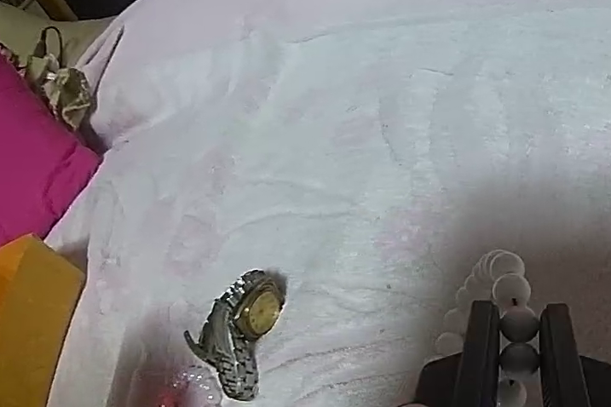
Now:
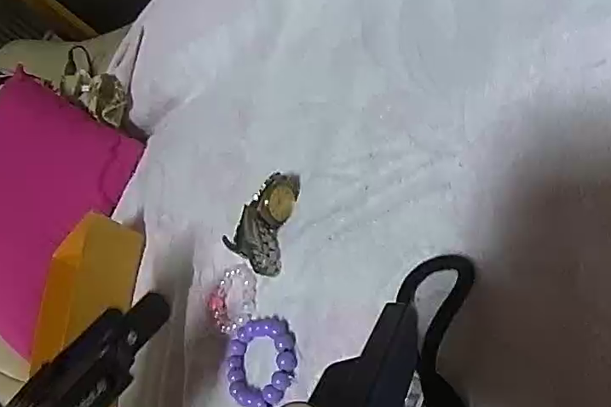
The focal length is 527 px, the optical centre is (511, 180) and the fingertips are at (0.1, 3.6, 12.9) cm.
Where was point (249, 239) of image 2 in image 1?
[219, 347]
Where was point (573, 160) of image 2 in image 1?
out of view
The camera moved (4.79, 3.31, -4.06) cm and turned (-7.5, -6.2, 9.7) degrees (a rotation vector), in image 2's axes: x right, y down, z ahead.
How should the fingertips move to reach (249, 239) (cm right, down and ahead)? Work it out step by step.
In image 1: (219, 347)
Lens distortion: too large to triangulate
Depth ≈ 26.4 cm
Right of the camera ≈ -14.5 cm
Down from the camera ≈ 3.3 cm
Offset = (right, down, depth) - fingertips = (-14.5, 3.3, 26.4) - (0.1, 3.6, 12.9) = (-14.6, -0.3, 13.5) cm
Between the fingers? no
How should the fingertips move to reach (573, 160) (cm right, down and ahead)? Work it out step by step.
In image 1: out of view, so can't triangulate
Depth ≈ 19.2 cm
Right of the camera = (x - centre x) * depth / focal length = (573 - 511) * 19.2 / 527 = 2.3 cm
Down from the camera = (y - centre y) * depth / focal length = (160 - 180) * 19.2 / 527 = -0.7 cm
Offset = (right, down, depth) - fingertips = (2.3, -0.7, 19.2) - (0.1, 3.6, 12.9) = (2.2, -4.3, 6.3) cm
Between the fingers? no
